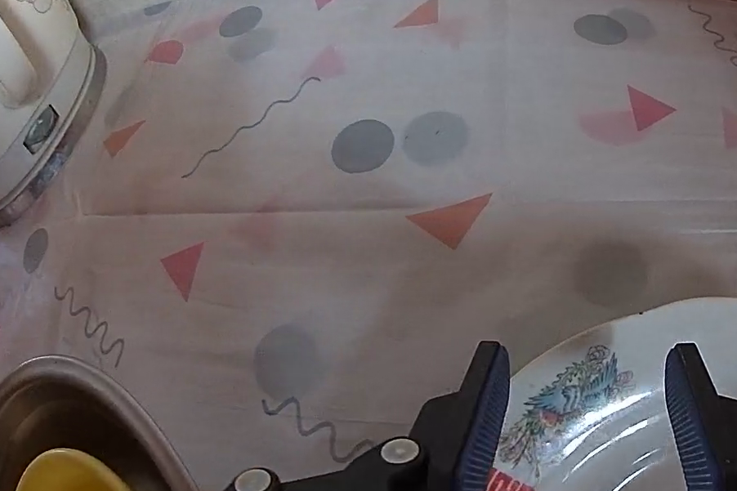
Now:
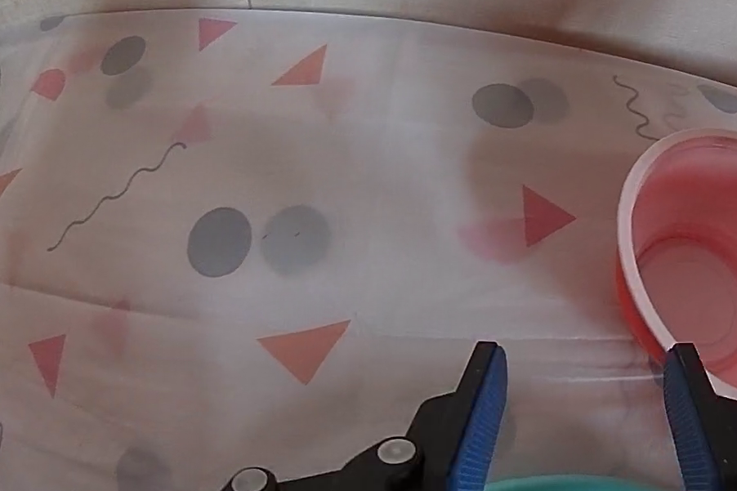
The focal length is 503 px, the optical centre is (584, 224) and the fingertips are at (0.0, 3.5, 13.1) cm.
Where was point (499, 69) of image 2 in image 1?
[592, 3]
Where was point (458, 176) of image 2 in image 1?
[572, 83]
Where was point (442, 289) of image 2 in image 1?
[571, 165]
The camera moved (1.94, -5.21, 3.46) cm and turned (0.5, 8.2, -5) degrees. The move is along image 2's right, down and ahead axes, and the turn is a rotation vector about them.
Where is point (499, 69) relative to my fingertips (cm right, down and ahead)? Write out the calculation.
In image 1: (592, 3)
Lens distortion: too large to triangulate
Estimated depth ≈ 25.3 cm
Right of the camera ≈ -4.5 cm
Down from the camera ≈ -8.2 cm
From the fingertips = (right, down, depth) - fingertips = (-4.5, -8.2, 25.3) - (0.0, 3.5, 13.1) = (-4.5, -11.7, 12.2) cm
If I closed now, would that point be between the fingertips? no
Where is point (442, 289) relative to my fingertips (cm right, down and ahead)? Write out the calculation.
In image 1: (571, 165)
Lens distortion: small
With the camera's turn undone = (571, 165) rotated by (-0.5, -8.2, 5) degrees = (503, 165)
Disparity in y = 165 - 289 = -124 px
Pixels from centre = 165 - 224 = -59 px
Depth = (focal length × move down - pixels from centre × move ahead) / disparity = (503 × (-5.21) - (-59) × 3.46) / (-124) = (-2620.63 - (-204.14)) / (-124) = -2416.49 / (-124) = 19.5 cm
Right of the camera ≈ -5.7 cm
Down from the camera ≈ 2.6 cm
From the fingertips = (right, down, depth) - fingertips = (-5.7, 2.6, 19.5) - (0.0, 3.5, 13.1) = (-5.7, -0.9, 6.4) cm
If I closed now, would that point be between the fingertips? no
